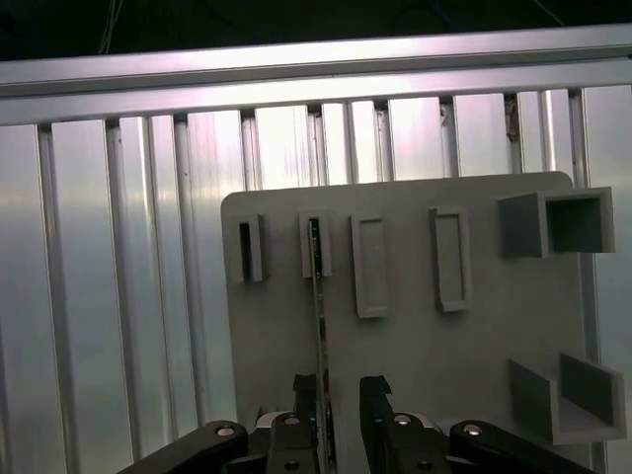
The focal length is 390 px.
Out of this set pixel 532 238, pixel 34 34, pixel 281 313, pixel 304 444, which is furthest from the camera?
pixel 34 34

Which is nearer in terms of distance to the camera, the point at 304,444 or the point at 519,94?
the point at 304,444

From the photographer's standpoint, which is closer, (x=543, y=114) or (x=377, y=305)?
(x=377, y=305)

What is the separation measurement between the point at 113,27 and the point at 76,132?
1.052m

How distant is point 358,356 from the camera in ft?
0.740

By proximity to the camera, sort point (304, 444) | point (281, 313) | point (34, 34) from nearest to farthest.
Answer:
point (304, 444) → point (281, 313) → point (34, 34)

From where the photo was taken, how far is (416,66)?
234mm

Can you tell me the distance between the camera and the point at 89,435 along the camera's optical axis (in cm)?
22.9

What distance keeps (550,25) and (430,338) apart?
4.018 ft

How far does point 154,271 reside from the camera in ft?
0.756

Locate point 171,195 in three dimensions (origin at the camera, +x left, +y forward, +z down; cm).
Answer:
(8.6, 23.1, -2.8)

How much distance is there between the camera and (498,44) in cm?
23.4

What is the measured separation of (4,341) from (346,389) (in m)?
0.203

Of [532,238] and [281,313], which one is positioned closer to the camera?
[532,238]

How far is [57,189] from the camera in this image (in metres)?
0.228

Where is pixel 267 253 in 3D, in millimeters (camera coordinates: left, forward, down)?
(28, 224, 7)

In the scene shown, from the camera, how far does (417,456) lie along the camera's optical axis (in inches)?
3.61

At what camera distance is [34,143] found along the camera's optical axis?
0.227 metres

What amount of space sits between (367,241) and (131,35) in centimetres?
113.3

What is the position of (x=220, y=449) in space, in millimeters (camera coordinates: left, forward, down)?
(24, 100, 54)

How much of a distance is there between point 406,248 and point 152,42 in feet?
3.624

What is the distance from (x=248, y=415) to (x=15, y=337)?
0.145 meters

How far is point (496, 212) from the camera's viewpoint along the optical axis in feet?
0.747
